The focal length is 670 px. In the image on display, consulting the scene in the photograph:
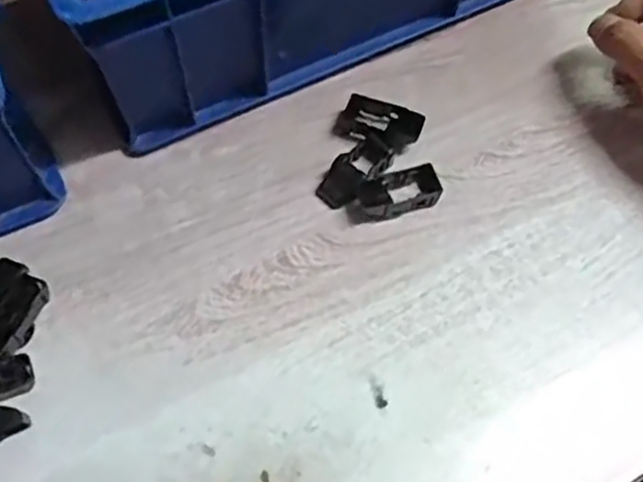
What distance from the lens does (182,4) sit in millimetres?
326

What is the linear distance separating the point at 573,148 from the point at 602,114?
0.126 ft

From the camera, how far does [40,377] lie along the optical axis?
0.36 m

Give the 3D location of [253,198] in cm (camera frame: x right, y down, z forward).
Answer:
(-4.2, -2.6, 41.6)

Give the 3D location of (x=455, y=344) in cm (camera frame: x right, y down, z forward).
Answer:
(7.6, 5.8, 37.8)

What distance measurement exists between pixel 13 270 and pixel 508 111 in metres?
0.32

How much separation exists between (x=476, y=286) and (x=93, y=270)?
22.2 centimetres

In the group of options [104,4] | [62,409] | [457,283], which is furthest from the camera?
[457,283]

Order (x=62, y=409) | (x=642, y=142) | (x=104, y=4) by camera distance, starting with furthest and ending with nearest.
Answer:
(x=642, y=142)
(x=62, y=409)
(x=104, y=4)

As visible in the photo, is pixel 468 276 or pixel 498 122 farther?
pixel 498 122

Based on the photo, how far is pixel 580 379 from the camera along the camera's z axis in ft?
1.21

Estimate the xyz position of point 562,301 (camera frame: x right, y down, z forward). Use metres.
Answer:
(0.140, 0.035, 0.390)

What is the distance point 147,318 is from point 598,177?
0.946ft

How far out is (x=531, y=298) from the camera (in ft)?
1.28

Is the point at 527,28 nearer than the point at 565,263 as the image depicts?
No

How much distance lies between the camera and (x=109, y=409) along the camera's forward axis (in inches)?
14.11

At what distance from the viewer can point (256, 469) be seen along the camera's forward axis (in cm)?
34.9

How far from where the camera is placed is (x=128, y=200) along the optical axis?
0.41 metres

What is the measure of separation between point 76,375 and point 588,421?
275mm

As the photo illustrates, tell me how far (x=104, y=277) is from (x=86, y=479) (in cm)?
10.9

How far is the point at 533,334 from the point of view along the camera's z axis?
1.246 feet

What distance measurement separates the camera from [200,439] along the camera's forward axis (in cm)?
35.6

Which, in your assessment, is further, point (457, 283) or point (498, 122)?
point (498, 122)
